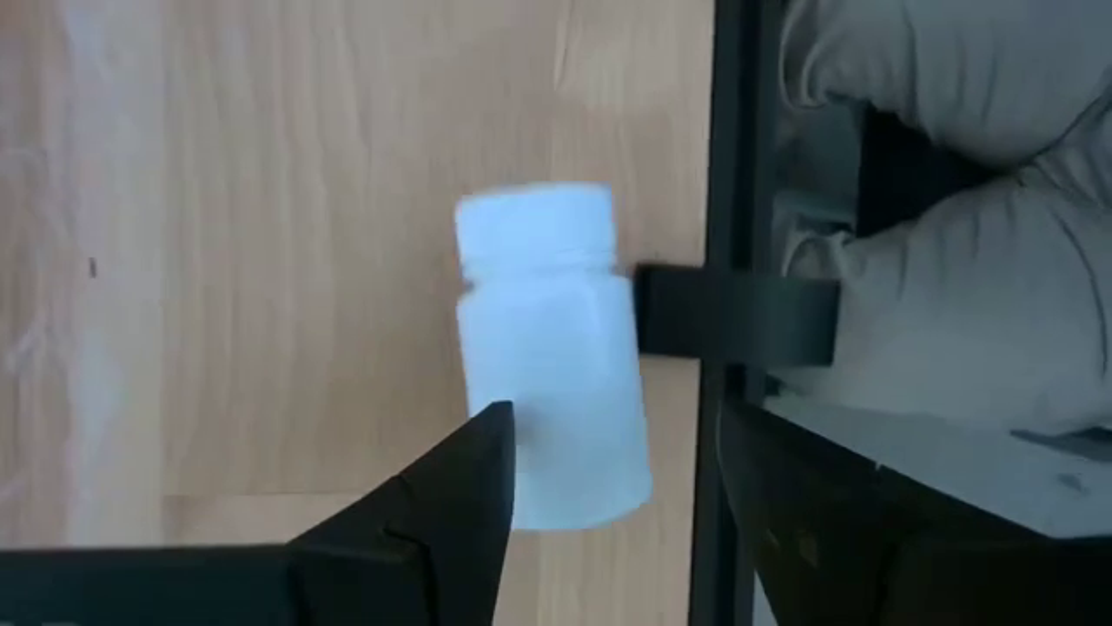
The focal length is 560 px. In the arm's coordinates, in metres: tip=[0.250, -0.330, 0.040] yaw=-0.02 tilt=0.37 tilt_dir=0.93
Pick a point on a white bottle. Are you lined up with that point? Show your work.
White bottle: pixel (546, 306)
Spot straight below the gripper: (603, 410)
Offset right in the image ~ -0.011 m
Offset up in the image ~ 0.021 m
Image right, in the arm's axes = (cos(yaw), sin(yaw)) = (cos(-0.02), sin(-0.02)) = (1.000, -0.020)
Image up, in the arm's axes = (-sin(yaw), cos(yaw)) = (0.020, 1.000)
Move = offset right * image right + offset up * image up = -0.011 * (1.000, -0.020) + 0.021 * (0.020, 1.000) = (-0.011, 0.021) m
Goal = tip + move = (0.250, -0.330) + (-0.011, 0.021) = (0.239, -0.309) m
Length of the move = sqrt((-0.011)**2 + 0.021**2) = 0.024 m
Lined up (within 0.02 m)? 0.024 >= 0.02, so no
